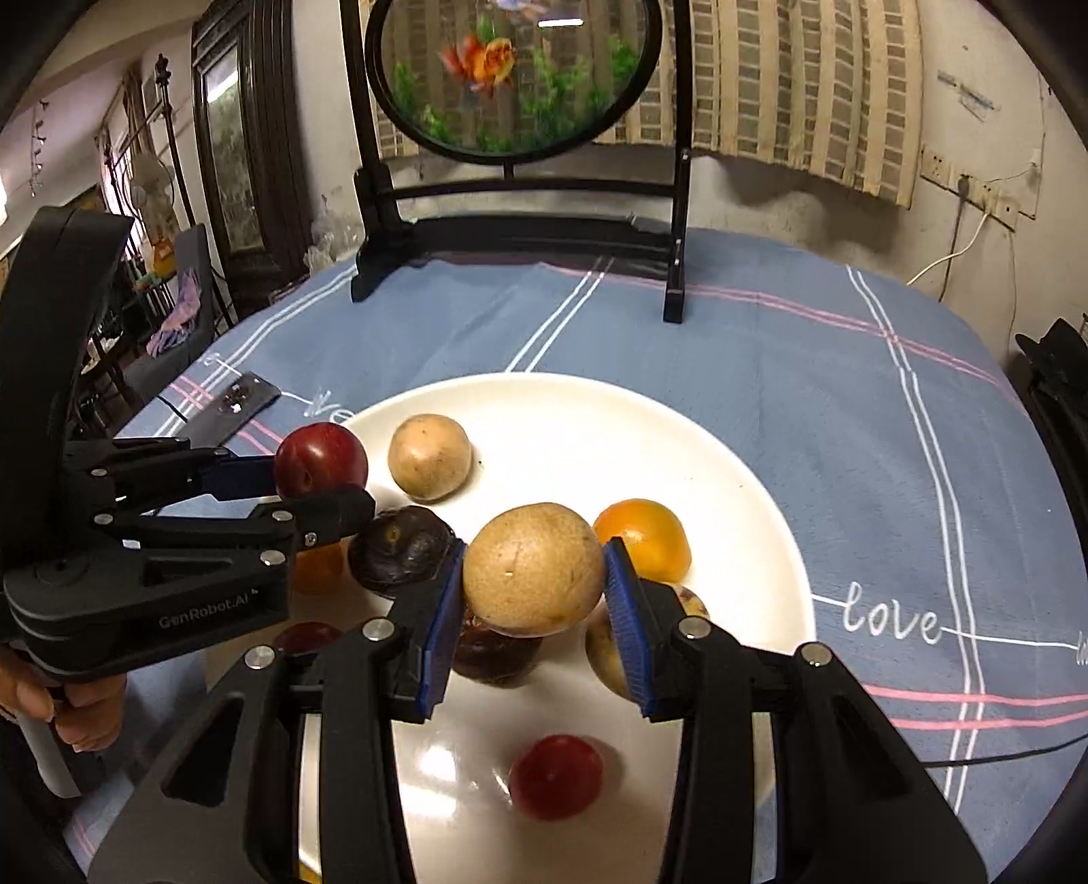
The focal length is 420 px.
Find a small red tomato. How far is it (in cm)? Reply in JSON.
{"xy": [319, 458], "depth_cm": 14.4}
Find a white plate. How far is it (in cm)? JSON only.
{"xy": [576, 443], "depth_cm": 21.7}
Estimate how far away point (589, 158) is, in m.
0.811
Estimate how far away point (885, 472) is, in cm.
19.0
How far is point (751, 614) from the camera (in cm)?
14.0
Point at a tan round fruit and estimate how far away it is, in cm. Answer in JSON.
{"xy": [534, 566], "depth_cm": 9.7}
